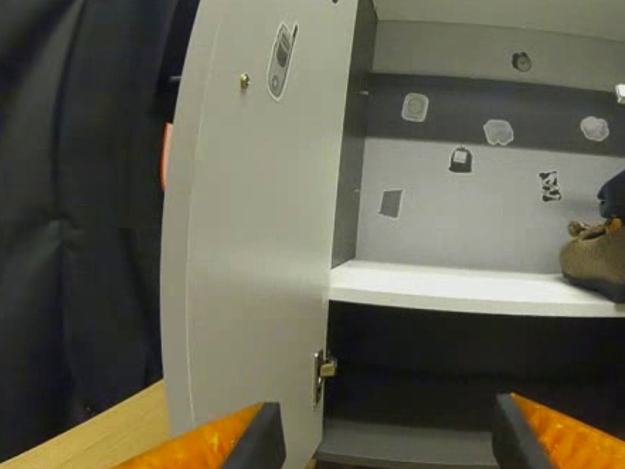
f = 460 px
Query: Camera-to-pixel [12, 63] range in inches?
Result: 31.2 inches
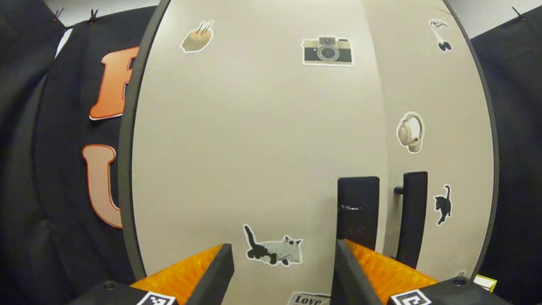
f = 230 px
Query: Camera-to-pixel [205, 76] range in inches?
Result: 9.6 inches
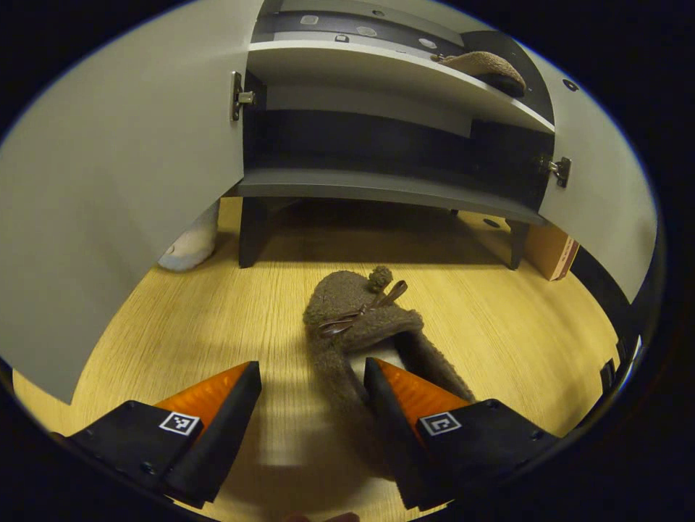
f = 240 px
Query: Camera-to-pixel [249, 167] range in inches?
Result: 12.4 inches
